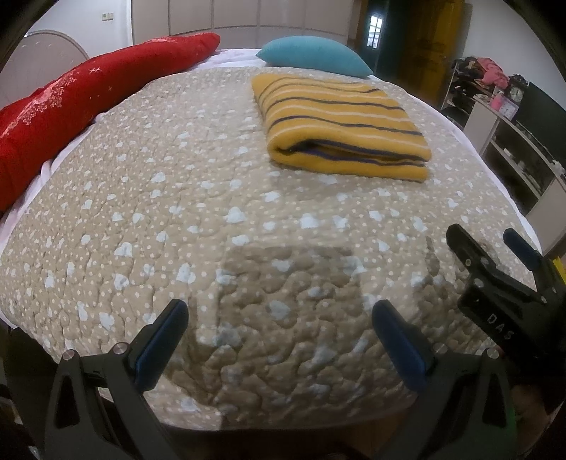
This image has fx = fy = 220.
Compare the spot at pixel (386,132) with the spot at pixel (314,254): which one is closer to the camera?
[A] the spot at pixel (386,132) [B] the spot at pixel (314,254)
[B]
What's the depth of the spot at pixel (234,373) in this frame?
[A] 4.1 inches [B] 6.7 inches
[A]
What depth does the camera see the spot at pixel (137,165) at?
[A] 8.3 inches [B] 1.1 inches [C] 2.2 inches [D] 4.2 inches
[A]
